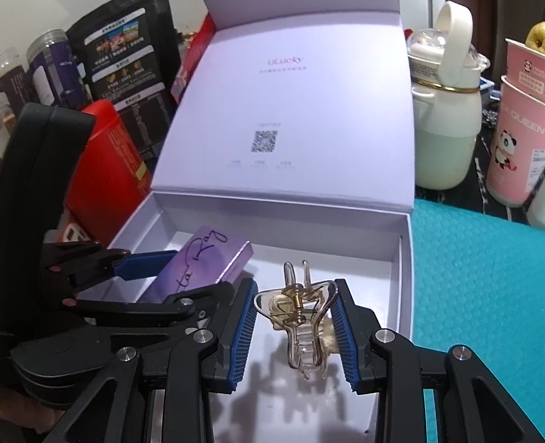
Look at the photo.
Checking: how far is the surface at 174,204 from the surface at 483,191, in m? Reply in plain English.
About 0.335 m, straight-line.

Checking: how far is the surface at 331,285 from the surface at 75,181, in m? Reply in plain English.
About 0.235 m, straight-line.

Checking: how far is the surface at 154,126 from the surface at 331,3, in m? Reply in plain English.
About 0.246 m, straight-line.

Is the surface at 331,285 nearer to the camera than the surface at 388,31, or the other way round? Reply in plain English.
That would be the surface at 331,285.

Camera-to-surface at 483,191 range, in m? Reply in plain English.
I'd say 0.230 m.

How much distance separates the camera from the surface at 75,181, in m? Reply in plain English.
Looks like 0.192 m.

